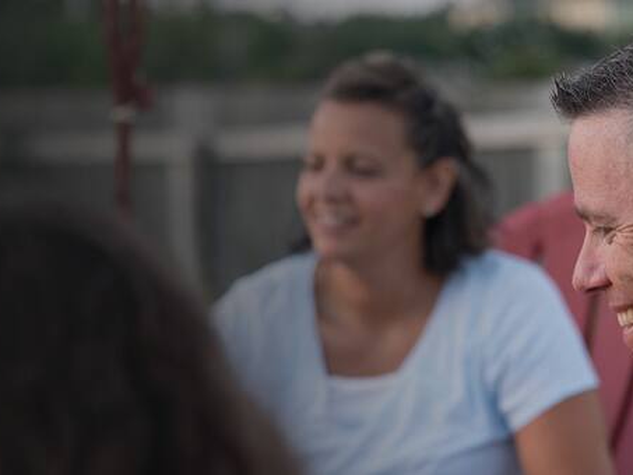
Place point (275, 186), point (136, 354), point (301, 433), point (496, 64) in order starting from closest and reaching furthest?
point (136, 354), point (301, 433), point (275, 186), point (496, 64)

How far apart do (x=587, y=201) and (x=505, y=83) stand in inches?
326

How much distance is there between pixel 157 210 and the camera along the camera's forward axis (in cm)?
840

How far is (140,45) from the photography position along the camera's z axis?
3.10 metres

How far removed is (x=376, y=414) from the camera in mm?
2867

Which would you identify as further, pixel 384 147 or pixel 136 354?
pixel 384 147

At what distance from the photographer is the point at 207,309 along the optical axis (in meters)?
1.27

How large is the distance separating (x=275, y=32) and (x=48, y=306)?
877 cm

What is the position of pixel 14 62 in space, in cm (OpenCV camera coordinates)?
(-164, -96, 869)

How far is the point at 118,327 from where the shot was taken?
113 cm

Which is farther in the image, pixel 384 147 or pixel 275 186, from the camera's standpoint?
pixel 275 186

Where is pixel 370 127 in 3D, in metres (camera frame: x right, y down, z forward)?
(0.11, -0.21, 3.04)

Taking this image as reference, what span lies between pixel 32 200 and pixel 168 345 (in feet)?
0.51

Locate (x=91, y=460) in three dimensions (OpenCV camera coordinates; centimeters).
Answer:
(-16, 16, 112)

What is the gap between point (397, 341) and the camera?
2.97 m

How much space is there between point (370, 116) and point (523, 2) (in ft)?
28.8

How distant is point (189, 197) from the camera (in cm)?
816

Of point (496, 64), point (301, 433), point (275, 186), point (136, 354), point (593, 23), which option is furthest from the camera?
point (593, 23)

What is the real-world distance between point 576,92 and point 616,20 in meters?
10.2

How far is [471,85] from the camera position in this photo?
370 inches

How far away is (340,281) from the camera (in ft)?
10.2

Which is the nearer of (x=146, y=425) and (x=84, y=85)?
(x=146, y=425)

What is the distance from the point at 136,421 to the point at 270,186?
7038 mm
